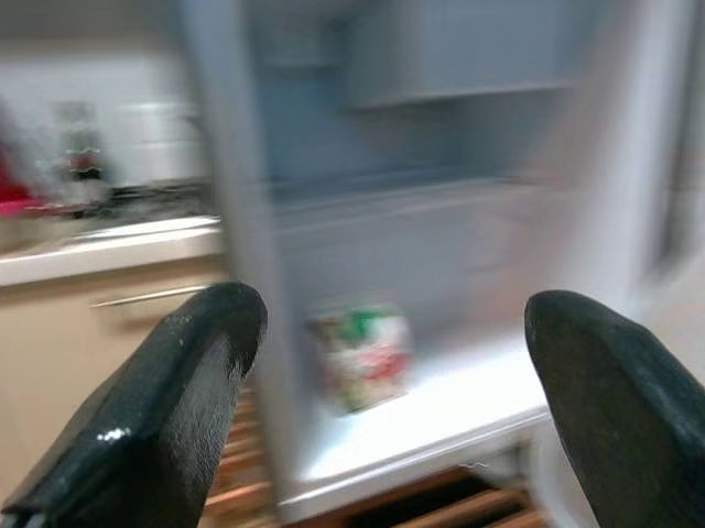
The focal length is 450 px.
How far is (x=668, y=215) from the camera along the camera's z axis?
15.83 inches

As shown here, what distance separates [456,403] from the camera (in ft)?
1.432

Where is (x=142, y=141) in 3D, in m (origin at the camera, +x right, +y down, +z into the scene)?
(-0.449, -0.260, 0.928)

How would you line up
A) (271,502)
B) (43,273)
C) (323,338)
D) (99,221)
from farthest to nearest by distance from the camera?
(99,221), (43,273), (323,338), (271,502)

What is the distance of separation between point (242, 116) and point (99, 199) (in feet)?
2.960

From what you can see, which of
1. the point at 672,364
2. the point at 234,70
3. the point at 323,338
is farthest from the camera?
the point at 323,338

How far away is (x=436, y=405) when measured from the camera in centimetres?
43.6

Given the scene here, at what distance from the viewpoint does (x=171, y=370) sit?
0.063 metres

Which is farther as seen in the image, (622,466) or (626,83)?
(626,83)

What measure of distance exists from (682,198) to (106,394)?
0.452 meters

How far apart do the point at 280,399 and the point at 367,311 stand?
12.7 centimetres

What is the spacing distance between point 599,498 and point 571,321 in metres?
0.030

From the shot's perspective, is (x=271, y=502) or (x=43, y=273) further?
(x=43, y=273)

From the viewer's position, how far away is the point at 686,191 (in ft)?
1.224

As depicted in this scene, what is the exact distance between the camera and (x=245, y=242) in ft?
0.993

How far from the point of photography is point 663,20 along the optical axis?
1.228 feet

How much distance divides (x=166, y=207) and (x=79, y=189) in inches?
13.34

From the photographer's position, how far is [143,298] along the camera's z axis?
725mm

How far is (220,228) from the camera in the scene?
29.4cm

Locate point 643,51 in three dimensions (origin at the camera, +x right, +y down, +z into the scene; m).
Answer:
(0.254, -0.191, 0.394)

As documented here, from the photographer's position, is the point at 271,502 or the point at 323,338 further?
the point at 323,338

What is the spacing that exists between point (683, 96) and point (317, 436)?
43.5cm

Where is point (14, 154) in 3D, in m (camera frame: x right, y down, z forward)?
(-0.770, -0.250, 0.993)
